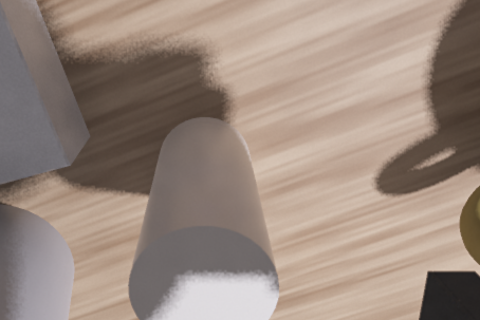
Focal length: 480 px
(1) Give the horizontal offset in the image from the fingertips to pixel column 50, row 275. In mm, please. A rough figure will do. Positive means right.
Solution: -58
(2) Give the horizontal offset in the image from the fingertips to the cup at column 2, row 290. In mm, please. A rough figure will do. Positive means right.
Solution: -64
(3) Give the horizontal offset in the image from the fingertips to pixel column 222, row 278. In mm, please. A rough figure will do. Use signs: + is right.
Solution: 6
